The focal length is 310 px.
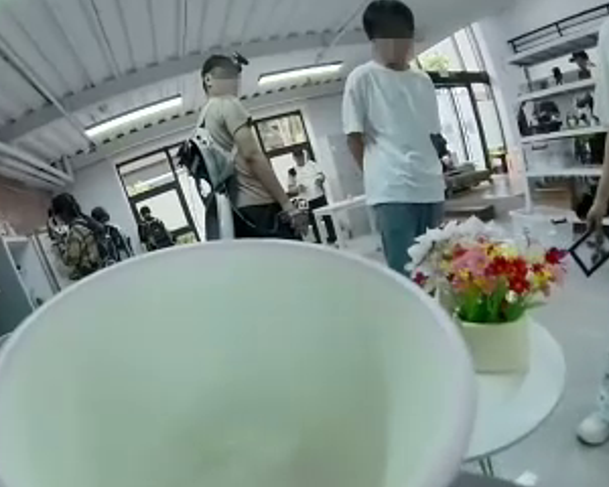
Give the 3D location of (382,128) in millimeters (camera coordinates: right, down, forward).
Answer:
(334, -486, 1327)

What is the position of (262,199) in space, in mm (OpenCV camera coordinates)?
(-215, -234, 1638)

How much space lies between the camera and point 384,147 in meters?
1.335

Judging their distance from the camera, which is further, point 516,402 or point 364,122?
point 364,122

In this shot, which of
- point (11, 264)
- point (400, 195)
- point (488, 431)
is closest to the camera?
point (488, 431)

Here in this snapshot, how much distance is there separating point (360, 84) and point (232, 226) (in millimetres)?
906

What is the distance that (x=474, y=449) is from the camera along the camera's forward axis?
0.288 meters

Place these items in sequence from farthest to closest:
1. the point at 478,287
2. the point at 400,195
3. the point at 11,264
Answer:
1. the point at 11,264
2. the point at 400,195
3. the point at 478,287

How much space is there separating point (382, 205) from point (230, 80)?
1.120 meters

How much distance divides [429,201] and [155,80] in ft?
10.369

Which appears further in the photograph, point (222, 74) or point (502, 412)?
point (222, 74)

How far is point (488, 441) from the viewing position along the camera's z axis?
29.3cm

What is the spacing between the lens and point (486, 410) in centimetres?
34.4

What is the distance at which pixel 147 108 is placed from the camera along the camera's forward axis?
10.562ft

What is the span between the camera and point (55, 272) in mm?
2093

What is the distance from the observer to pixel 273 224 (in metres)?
1.674

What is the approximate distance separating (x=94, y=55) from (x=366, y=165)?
108.27 inches

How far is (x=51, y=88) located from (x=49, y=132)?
2.857 feet

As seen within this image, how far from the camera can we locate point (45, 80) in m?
2.210

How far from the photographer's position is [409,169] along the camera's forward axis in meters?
1.326

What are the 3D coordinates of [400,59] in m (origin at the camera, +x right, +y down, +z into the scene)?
(0.433, -0.799, 1.304)

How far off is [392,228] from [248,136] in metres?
0.856

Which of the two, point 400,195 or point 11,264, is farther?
point 11,264
